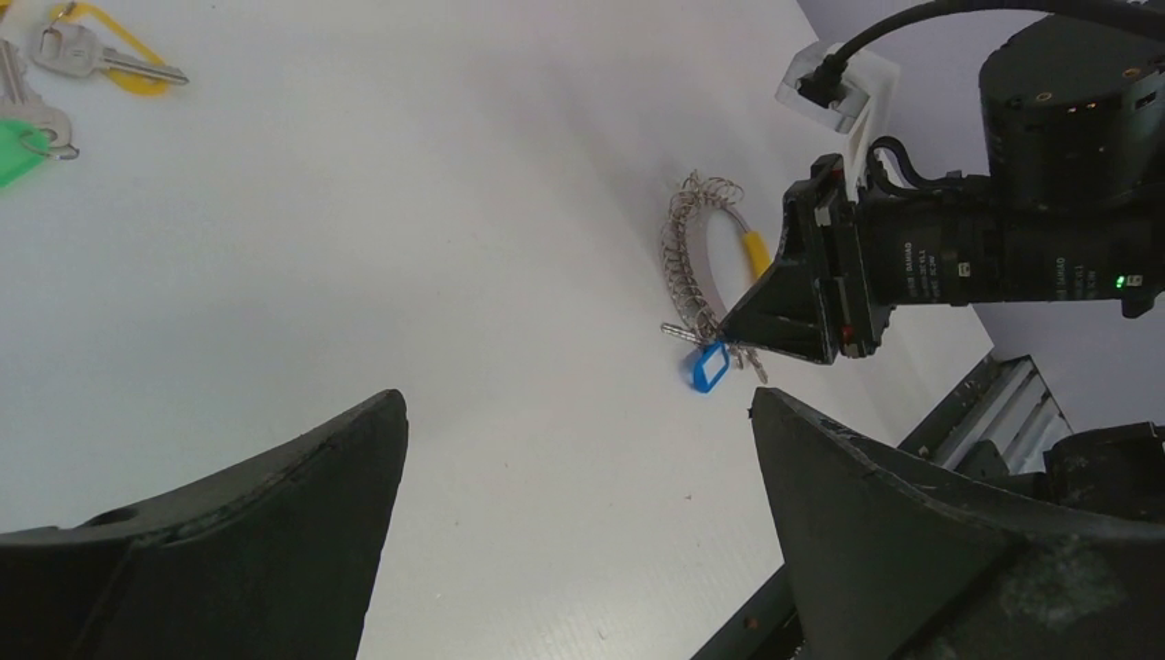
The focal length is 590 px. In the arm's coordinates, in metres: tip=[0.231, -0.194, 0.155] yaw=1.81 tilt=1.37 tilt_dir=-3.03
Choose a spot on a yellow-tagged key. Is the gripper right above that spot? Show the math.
Yellow-tagged key: pixel (103, 55)
Spot straight below the gripper: (405, 500)
Gap right in the picture ≈ -0.159 m
Gap up in the picture ≈ 0.176 m
Picture right, in the arm's axes = (cos(yaw), sin(yaw)) = (cos(1.81), sin(1.81)) = (-0.237, 0.972)
Picture up, in the arm's axes = (-sin(yaw), cos(yaw)) = (-0.972, -0.237)
Move = gap right × picture right + gap up × picture up = -0.159 × (-0.237, 0.972) + 0.176 × (-0.972, -0.237) = (-0.133, -0.196) m
Goal = tip + move = (0.231, -0.194) + (-0.133, -0.196) = (0.098, -0.390) m
Length of the move = √((-0.133)² + (-0.196)²) = 0.237 m
Lined up (within 0.02 m)? 0.237 ≥ 0.02, so no
